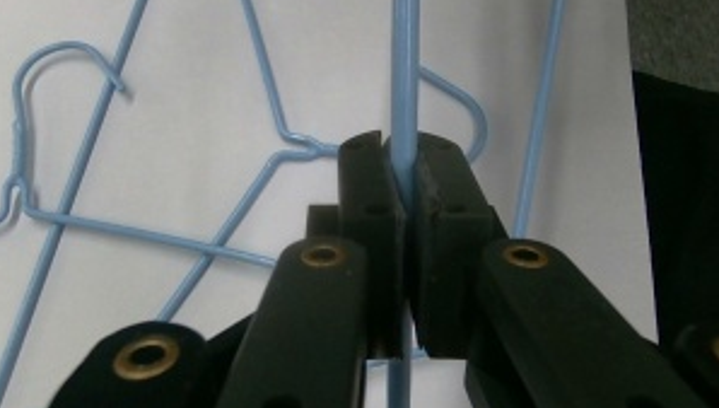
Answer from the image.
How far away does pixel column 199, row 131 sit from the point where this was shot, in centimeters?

27.0

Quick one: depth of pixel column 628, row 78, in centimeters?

26.9

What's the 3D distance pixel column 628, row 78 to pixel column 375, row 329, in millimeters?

240

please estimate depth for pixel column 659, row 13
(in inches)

42.3

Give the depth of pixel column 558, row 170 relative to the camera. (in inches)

9.9

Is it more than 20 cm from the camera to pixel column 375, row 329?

No

